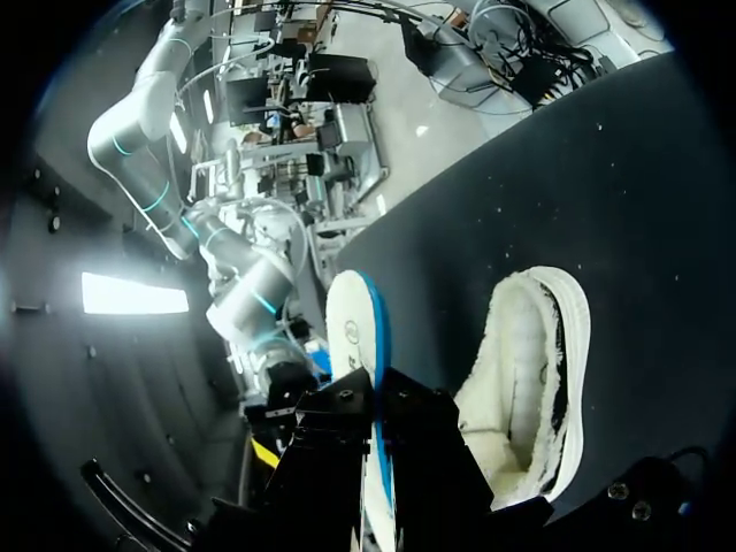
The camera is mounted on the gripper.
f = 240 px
Point 271,159 is how far from the camera in cm? ~183.1 cm
The shoe at pixel 535,381 is how far from the camera in cm? ~17.7 cm
The insole at pixel 347,334 is how far from the camera in cm? ~13.0 cm
Point 383,265 is how far from the camera in cm? ~45.2 cm
Point 534,198 is how far from the camera in cm? ~16.1 cm
